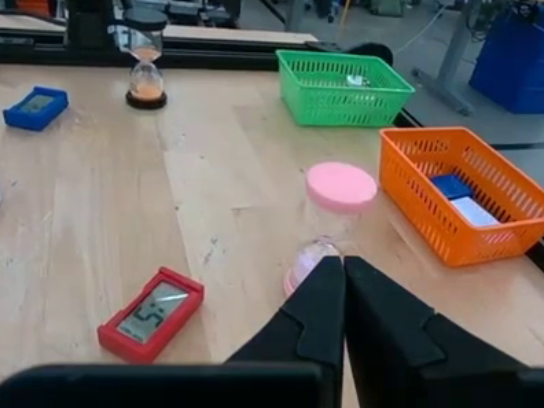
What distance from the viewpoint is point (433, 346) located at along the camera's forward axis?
63 millimetres

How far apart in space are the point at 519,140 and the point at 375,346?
270.3cm

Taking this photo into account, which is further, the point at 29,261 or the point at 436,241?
the point at 436,241

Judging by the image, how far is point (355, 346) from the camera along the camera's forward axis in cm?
8.7

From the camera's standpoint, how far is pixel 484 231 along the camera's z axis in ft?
1.10

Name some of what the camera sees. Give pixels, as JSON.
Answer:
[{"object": "green tray", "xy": [344, 85]}]

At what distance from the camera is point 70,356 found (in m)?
0.27

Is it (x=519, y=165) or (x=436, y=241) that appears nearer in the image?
(x=436, y=241)

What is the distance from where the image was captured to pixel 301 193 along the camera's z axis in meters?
0.43

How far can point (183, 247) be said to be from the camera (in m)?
0.35

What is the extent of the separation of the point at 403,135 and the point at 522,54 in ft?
8.27

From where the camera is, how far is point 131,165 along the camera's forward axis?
0.43 meters

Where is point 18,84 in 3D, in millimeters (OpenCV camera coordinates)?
(-282, -133, 521)

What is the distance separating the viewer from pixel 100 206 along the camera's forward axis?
1.234 feet

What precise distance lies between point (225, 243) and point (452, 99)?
254.9 centimetres

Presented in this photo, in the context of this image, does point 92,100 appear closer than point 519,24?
Yes

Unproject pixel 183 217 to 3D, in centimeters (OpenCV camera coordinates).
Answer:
(-7.2, 1.1, 38.0)

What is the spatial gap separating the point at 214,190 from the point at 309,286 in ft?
1.10
